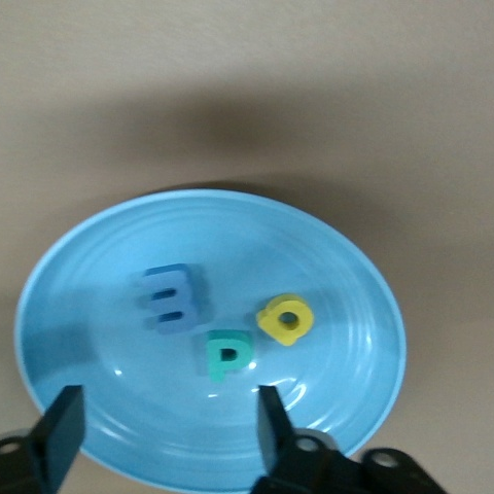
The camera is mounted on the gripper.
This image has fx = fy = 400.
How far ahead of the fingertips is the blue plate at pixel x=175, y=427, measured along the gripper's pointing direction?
7.3 cm
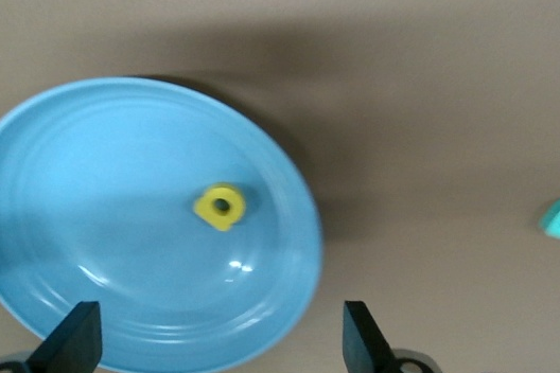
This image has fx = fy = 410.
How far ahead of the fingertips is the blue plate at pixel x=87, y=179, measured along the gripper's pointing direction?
7.1 cm
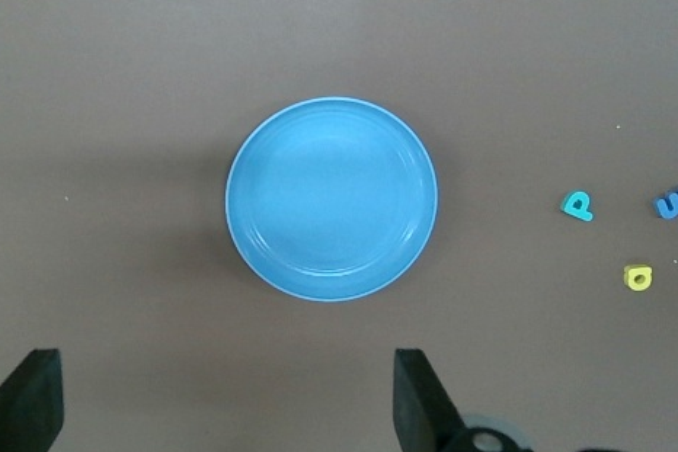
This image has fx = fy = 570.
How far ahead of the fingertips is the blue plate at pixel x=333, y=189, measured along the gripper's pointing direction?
37.5 cm
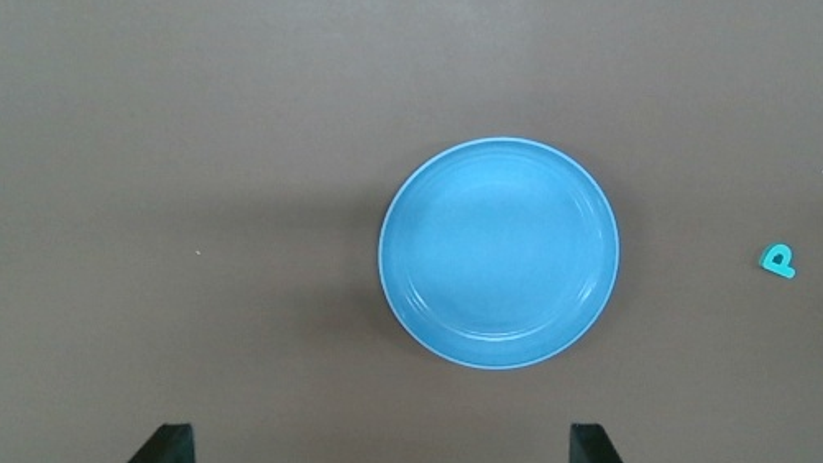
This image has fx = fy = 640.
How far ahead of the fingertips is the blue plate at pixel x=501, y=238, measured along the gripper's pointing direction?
37.2 cm
